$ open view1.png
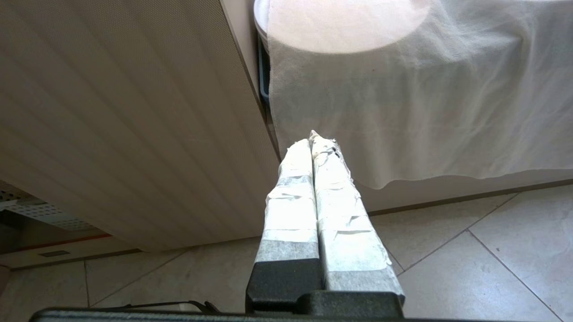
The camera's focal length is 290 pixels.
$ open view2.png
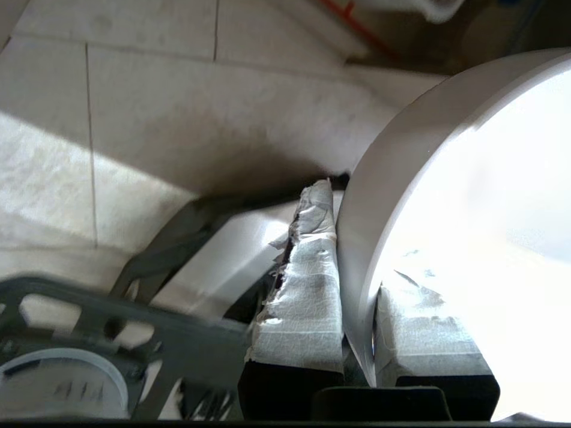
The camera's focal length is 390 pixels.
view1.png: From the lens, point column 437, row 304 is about five hundred ninety-three millimetres away.
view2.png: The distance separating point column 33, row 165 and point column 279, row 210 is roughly four hundred thirteen millimetres.
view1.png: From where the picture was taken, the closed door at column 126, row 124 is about three hundred sixty millimetres away.
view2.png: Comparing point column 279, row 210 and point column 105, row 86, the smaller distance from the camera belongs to point column 279, row 210.
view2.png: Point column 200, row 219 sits five hundred forty-eight millimetres from the camera.
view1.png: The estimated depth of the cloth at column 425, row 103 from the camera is three hundred eighty-nine millimetres.
